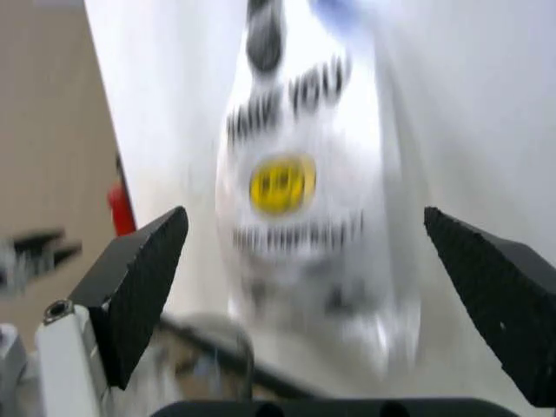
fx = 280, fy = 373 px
How far does the camera sit from the spot at 383,242 (millimeters)? A rough figure will do.
Answer:
around 310 mm
How far does the camera sit from the spot at 261,88 (millimeters)? A rough figure will do.
Answer:
around 415 mm
Estimate the distance between the camera and the spot at 135,220. (in millimeters) A rough figure will do.
Answer:
around 1000 mm
Depth ordering question: the spot at 546,241 in front of the spot at 247,263 relative to the camera? Yes or no?
Answer:
yes
